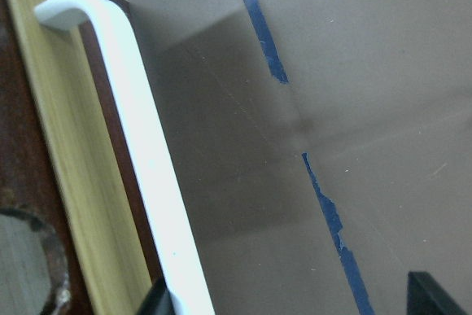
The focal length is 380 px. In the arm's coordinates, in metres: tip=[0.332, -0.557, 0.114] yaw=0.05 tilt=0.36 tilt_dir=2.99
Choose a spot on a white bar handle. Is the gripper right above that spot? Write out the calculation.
White bar handle: at (75, 6)
Going straight down, the gripper lands at: (335, 225)
Error right in the picture ≈ -0.080 m
Error up in the picture ≈ 0.118 m
Picture right, in the arm's axes = (cos(yaw), sin(yaw)) = (cos(0.05), sin(0.05)) = (0.999, 0.050)
Picture up, in the arm's axes = (-sin(yaw), cos(yaw)) = (-0.050, 0.999)
Move = error right * picture right + error up * picture up = -0.080 * (0.999, 0.050) + 0.118 * (-0.050, 0.999) = (-0.086, 0.114) m
Target = tip + move = (0.332, -0.557) + (-0.086, 0.114) = (0.246, -0.443) m
Distance to move = sqrt((-0.086)^2 + 0.114^2) = 0.143 m
Lined up (within 0.02 m)? 0.143 >= 0.02, so no
